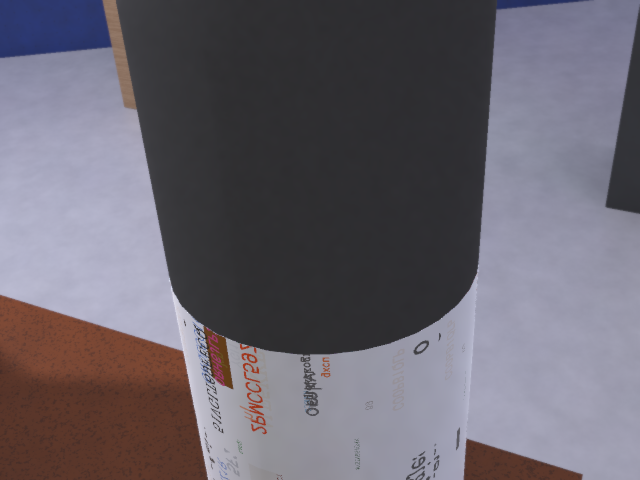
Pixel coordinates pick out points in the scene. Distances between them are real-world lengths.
Query: What's the as-the-crow-flies distance from point (x=539, y=186) to point (x=118, y=99)?
Result: I get 114.8 cm.
Query: Is distance camera to point (x=371, y=420) smaller than 10 cm? (Y/N)
Result: N
Query: Which is the closer of the two, point (x=309, y=239) or point (x=598, y=472)?
Result: Point (x=309, y=239) is nearer the lens.
Query: From the camera's viewpoint, is point (x=118, y=99) closer in than point (x=338, y=407)? (Y/N)
Result: N
Query: How far off is point (x=371, y=420) from point (x=332, y=402)?
Result: Close to 1.3 cm.
Query: What's the 3D distance point (x=309, y=239) to point (x=598, y=472)?
Result: roughly 107.6 cm
